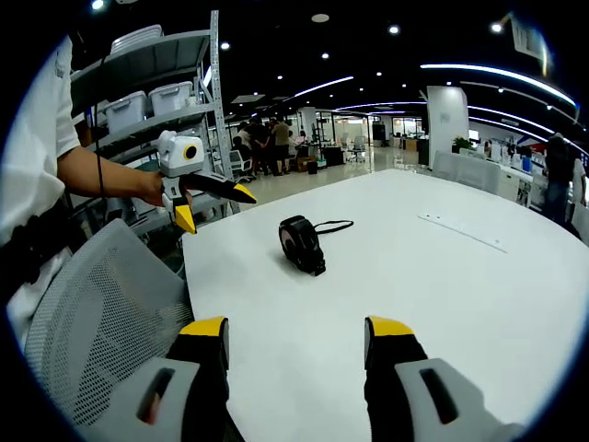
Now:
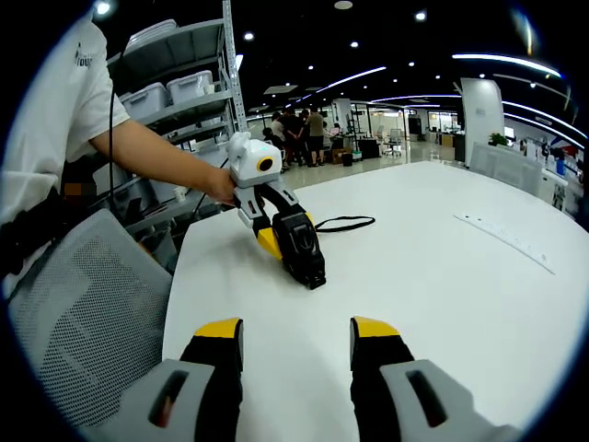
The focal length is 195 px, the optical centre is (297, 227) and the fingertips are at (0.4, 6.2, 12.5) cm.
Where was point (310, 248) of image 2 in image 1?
[314, 245]
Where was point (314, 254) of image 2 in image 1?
[315, 250]
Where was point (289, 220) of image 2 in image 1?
[297, 224]
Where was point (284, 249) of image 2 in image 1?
[294, 247]
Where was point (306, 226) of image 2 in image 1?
[310, 228]
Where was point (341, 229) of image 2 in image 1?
[327, 232]
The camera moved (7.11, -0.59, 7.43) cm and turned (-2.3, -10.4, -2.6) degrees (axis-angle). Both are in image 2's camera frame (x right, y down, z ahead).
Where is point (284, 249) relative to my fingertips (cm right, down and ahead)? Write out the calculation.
In image 1: (294, 247)
Lens distortion: small
With the camera's turn undone = (294, 247) rotated by (2.3, 10.4, 2.6) degrees = (329, 240)
Shift in x = 329 − 284 = 45 px
Pixels from centre = 329 − 297 = 32 px
Depth = (focal length × move right − pixels from centre × move ahead) / shift = (195 × 7.11 − 32 × 7.43) / 45 = (1386.45 − 237.76) / 45 = 1148.69 / 45 = 25.5 cm
Right of the camera = (x − centre x) × depth / focal length = (284 − 297) × 25.5 / 195 = -1.7 cm
Down from the camera = (y − centre y) × depth / focal length = (249 − 227) × 25.5 / 195 = 2.9 cm
From the fingertips = (right, down, depth) − fingertips = (-1.7, 2.9, 25.5) − (0.4, 6.2, 12.5) = (-2.1, -3.3, 13.0) cm
Is that point where the fingertips would close? no
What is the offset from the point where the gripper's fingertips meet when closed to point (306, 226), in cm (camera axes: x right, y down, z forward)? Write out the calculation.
In image 1: (310, 228)
Lens distortion: small
With the camera's turn undone = (310, 228) rotated by (2.3, 10.4, 2.6) degrees = (347, 221)
Shift in x = 347 − 306 = 41 px
Pixels from centre = 347 − 297 = 50 px
Depth = (focal length × move right − pixels from centre × move ahead) / shift = (195 × 7.11 − 50 × 7.43) / 41 = (1386.45 − 371.5) / 41 = 1014.95 / 41 = 24.8 cm
Right of the camera = (x − centre x) × depth / focal length = (306 − 297) × 24.8 / 195 = 1.1 cm
Down from the camera = (y − centre y) × depth / focal length = (226 − 227) × 24.8 / 195 = -0.1 cm
From the fingertips = (right, down, depth) − fingertips = (1.1, -0.1, 24.8) − (0.4, 6.2, 12.5) = (0.7, -6.3, 12.3) cm
Is that point where the fingertips would close? no
